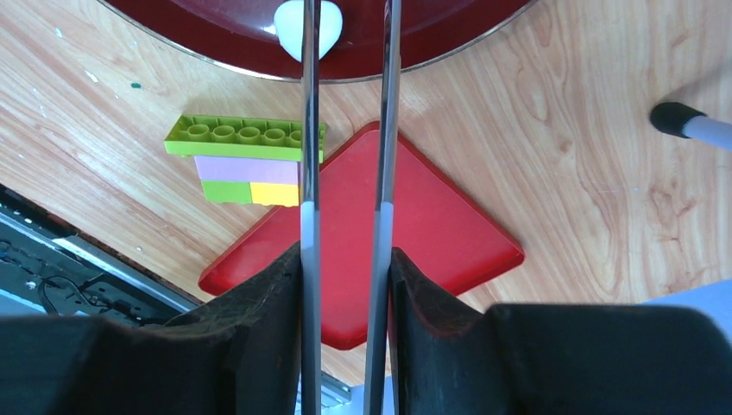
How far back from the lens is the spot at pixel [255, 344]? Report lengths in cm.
7.6 cm
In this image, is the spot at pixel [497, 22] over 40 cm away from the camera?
No
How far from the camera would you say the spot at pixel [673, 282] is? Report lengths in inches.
15.0 in
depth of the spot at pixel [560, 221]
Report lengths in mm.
318 mm
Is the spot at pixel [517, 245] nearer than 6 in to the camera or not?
No
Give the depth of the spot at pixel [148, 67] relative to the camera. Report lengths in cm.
22.2 cm
